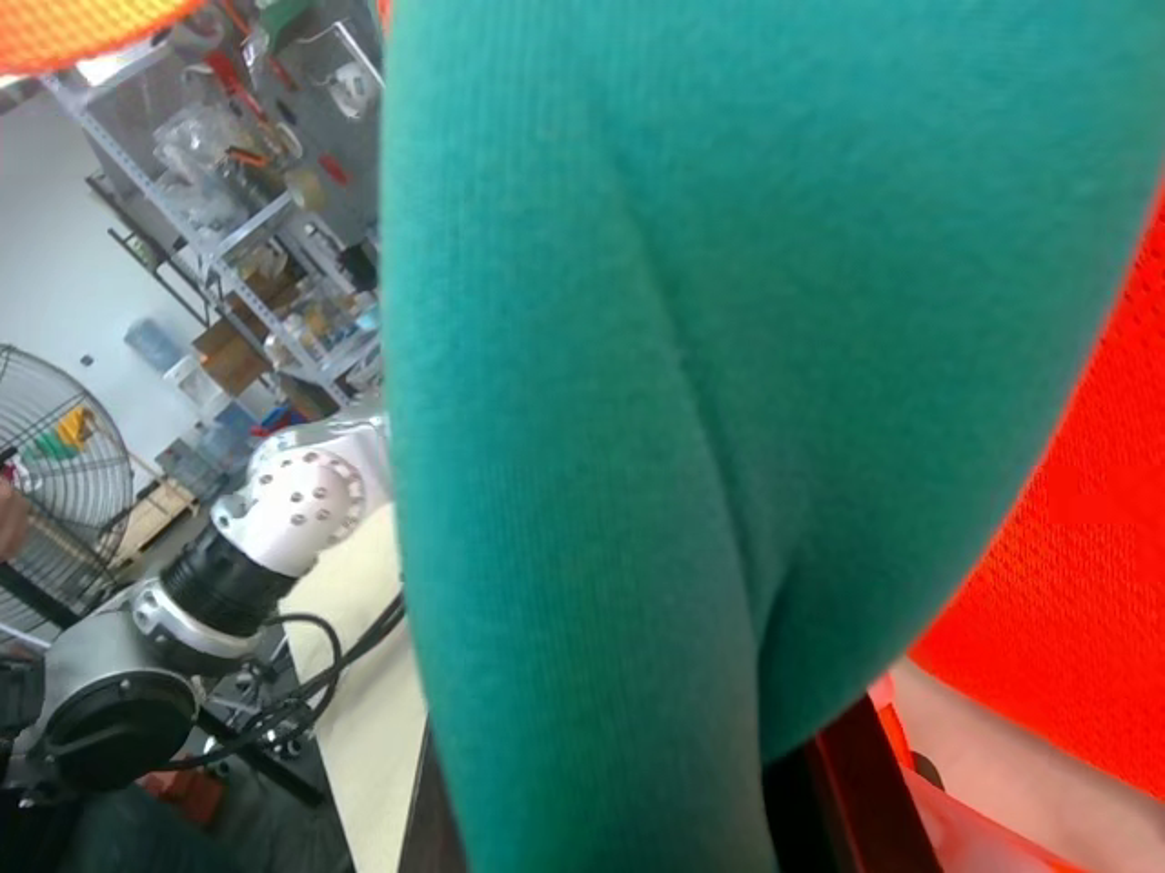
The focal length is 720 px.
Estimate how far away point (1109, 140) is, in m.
0.053
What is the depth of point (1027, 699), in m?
0.198
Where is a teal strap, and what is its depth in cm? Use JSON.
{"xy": [601, 457], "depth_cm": 4.9}
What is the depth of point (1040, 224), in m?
0.054
